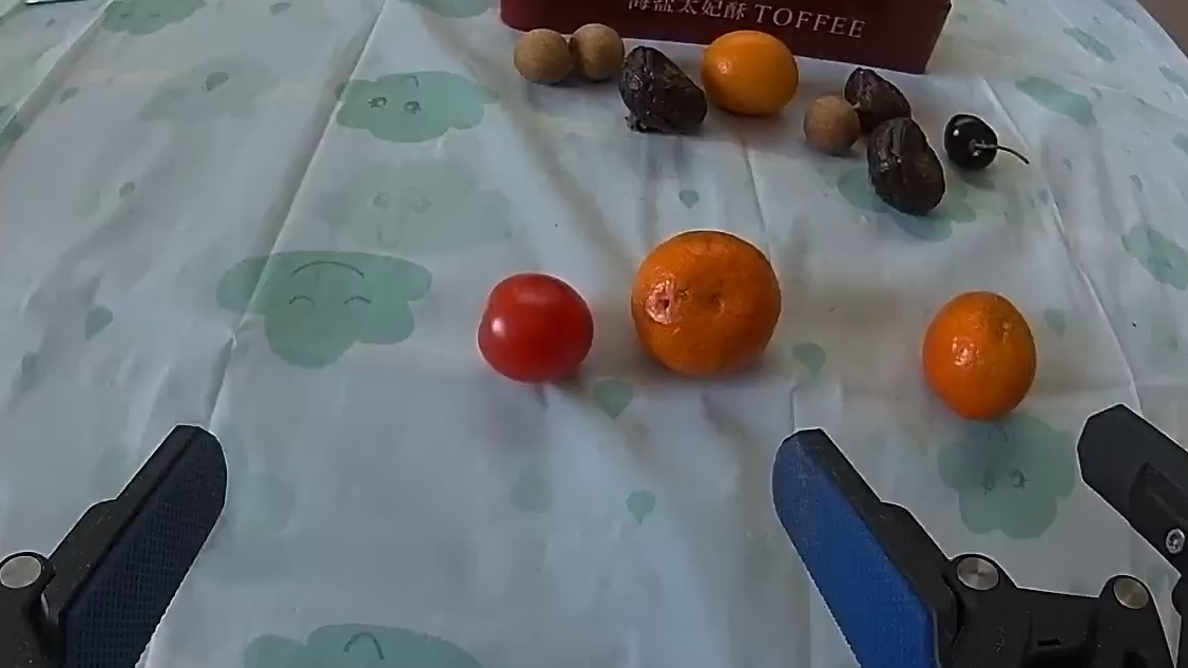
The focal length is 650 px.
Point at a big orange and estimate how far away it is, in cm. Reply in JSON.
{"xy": [703, 296], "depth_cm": 16.6}
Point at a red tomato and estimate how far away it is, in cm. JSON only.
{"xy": [538, 325], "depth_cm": 16.8}
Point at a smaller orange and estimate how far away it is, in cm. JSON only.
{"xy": [978, 344], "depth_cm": 15.6}
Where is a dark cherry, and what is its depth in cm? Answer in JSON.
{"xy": [972, 144], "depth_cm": 23.2}
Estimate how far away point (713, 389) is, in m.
0.180
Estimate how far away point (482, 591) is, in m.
0.145
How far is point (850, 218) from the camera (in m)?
0.224
